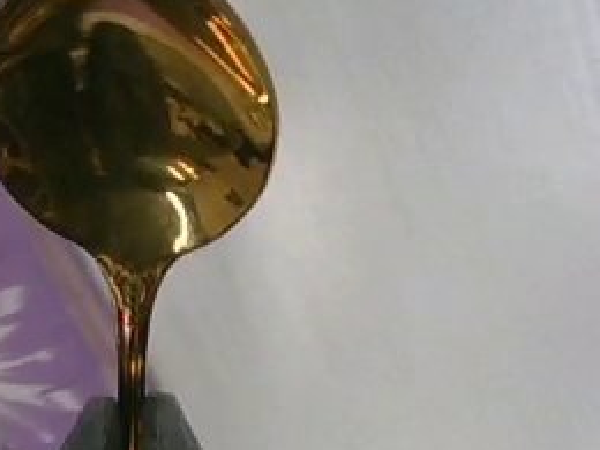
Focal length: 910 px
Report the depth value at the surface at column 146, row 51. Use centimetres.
Roughly 10.4 cm.
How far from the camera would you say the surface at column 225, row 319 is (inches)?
Roughly 9.3 in.
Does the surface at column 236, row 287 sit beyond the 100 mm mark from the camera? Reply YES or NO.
YES.
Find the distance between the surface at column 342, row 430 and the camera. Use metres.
Roughly 0.250 m.
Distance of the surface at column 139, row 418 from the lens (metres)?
Roughly 0.125 m.
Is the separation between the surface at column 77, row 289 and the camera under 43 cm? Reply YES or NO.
YES.
